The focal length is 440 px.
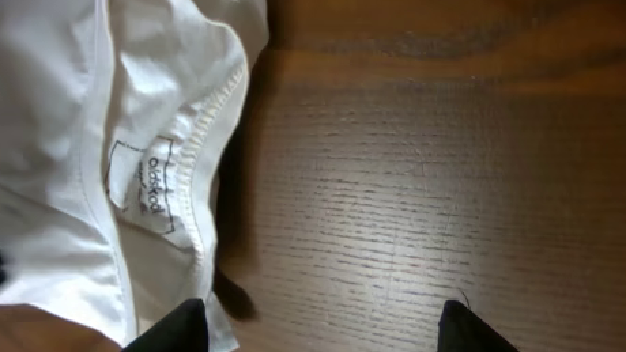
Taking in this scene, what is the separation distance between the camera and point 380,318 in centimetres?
23.8

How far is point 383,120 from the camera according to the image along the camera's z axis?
20.2 centimetres

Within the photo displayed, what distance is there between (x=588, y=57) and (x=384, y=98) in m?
0.081

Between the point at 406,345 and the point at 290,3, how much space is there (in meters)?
0.184

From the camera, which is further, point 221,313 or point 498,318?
point 221,313

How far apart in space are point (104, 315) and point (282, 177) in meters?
0.128

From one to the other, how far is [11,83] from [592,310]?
0.999 ft

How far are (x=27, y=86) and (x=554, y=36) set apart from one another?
0.249m

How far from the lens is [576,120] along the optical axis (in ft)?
0.557

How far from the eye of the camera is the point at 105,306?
0.246 meters

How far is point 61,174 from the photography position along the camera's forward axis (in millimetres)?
238

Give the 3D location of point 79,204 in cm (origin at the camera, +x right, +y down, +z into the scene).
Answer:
(-12.3, 1.5, 23.5)

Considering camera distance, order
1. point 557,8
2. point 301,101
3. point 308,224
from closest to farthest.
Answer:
point 557,8
point 301,101
point 308,224

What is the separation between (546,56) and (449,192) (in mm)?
69

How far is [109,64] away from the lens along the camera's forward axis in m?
0.204

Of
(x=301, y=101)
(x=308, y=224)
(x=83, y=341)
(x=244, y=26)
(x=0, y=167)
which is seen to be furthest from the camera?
(x=83, y=341)

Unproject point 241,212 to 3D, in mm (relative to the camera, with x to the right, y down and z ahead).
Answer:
(-40, 21, 253)

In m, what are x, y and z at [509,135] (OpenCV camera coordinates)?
(0.082, -0.017, 0.182)

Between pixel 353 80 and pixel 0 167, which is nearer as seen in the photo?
pixel 353 80

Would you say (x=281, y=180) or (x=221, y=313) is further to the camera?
(x=221, y=313)

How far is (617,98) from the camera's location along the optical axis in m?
0.162

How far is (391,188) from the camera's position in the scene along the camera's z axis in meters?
0.211

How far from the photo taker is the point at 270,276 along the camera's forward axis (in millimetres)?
260
